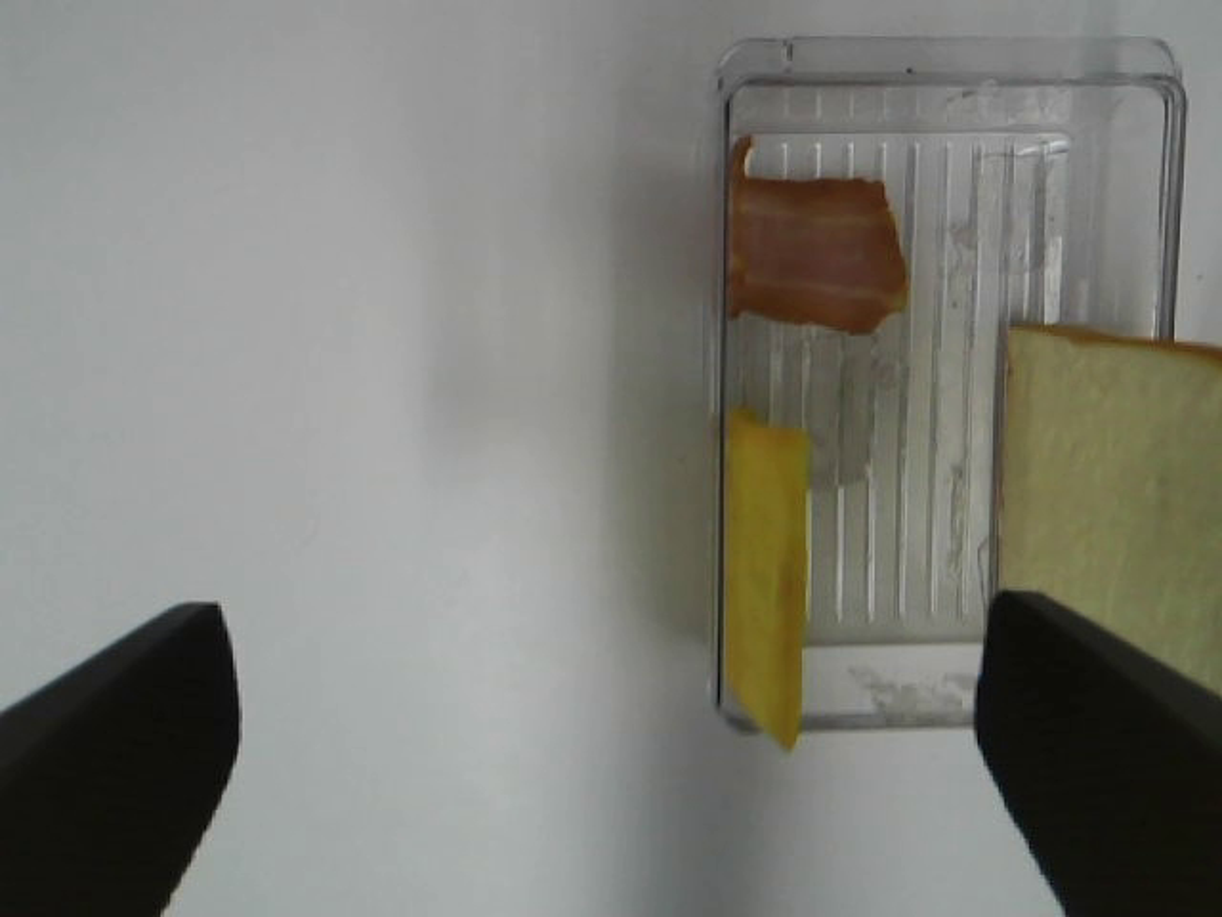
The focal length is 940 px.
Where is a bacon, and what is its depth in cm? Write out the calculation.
Pixel: (816, 258)
Opposite edges: (730, 226), (898, 248)
Apparent size = sqrt((898 - 730)^2 + (248 - 226)^2) = 169 px
Physical size: about 5.8 cm
Distance = focal length * physical size / apparent size = 940 * 5.8 / 169 = 32.3 cm
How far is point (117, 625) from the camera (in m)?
0.321
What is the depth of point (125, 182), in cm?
31.2
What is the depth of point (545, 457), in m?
0.324
